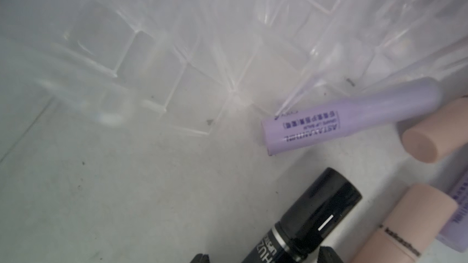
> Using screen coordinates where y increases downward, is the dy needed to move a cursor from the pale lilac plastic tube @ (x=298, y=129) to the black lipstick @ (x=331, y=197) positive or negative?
positive
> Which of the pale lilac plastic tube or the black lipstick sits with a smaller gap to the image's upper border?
the pale lilac plastic tube
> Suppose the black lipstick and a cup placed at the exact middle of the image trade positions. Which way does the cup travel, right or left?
right
